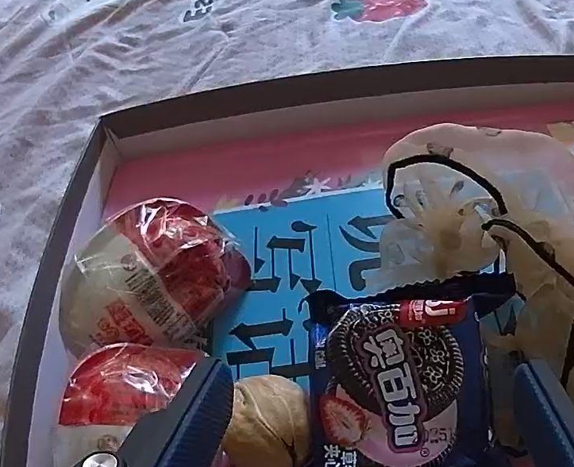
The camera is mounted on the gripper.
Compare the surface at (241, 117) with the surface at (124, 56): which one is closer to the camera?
the surface at (241, 117)
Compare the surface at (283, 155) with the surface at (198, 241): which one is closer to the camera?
the surface at (198, 241)
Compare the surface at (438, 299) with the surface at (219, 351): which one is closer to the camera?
the surface at (438, 299)
